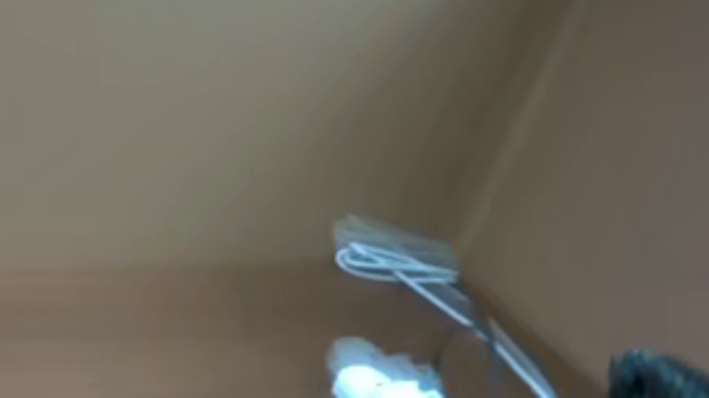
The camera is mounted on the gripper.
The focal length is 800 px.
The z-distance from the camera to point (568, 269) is 43 inches.
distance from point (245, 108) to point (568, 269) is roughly 20 inches
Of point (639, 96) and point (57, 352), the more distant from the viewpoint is point (639, 96).
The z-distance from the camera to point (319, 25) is 33 inches.
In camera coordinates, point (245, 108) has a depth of 33 inches.
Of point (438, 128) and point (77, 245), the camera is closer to point (77, 245).
